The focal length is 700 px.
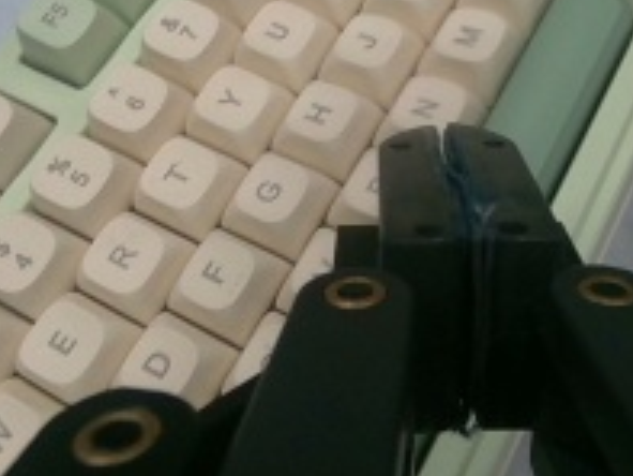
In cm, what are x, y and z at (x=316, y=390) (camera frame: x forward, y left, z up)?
(6.5, 0.0, -1.4)

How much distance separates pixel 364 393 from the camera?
0.064 metres

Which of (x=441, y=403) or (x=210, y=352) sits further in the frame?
(x=210, y=352)

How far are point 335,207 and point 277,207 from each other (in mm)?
11

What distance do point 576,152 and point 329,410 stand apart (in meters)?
0.093

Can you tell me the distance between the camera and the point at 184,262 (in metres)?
0.138

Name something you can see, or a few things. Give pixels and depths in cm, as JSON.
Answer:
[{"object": "space bar", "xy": [567, 65], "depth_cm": 13.2}]

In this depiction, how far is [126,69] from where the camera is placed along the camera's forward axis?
0.151m

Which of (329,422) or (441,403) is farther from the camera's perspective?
(441,403)

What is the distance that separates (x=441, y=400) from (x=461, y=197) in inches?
1.08

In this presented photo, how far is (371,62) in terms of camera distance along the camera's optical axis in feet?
0.465

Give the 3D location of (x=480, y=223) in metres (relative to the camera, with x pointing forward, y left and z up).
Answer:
(0.086, -0.021, 0.002)

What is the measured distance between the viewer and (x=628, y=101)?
0.133 m

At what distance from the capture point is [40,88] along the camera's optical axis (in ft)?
0.536

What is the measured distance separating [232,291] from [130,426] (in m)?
0.063

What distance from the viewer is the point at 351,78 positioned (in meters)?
0.143

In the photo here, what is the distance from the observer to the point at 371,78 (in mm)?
141

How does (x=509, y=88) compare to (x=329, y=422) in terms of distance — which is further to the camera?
(x=509, y=88)
